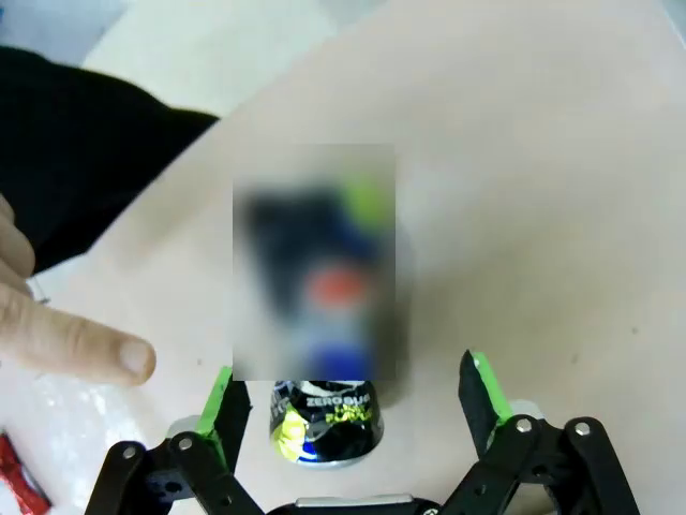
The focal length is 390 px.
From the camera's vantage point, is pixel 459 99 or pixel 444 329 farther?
pixel 444 329

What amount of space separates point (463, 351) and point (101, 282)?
218 mm

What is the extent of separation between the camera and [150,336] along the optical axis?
218 millimetres

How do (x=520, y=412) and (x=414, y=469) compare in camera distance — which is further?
(x=414, y=469)

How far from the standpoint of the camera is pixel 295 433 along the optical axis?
0.142m

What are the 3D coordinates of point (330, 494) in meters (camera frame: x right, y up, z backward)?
(-0.005, -0.132, -0.205)

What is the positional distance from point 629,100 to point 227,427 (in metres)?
0.209

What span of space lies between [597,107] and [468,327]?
0.380 feet

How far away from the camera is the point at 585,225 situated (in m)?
0.146

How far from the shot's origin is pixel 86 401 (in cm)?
25.4

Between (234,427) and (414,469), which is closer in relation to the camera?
(234,427)

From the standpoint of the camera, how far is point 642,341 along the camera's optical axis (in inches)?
5.71

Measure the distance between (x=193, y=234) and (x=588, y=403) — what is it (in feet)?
0.719

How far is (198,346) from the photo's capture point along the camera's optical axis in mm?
208

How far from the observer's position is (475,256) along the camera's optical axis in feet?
0.530

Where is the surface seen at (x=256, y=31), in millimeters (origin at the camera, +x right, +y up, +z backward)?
(-257, 746, -1060)

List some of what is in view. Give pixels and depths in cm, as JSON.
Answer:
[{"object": "dark blue Pepsi can", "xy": [321, 421], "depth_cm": 14.1}]

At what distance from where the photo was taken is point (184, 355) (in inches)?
8.38
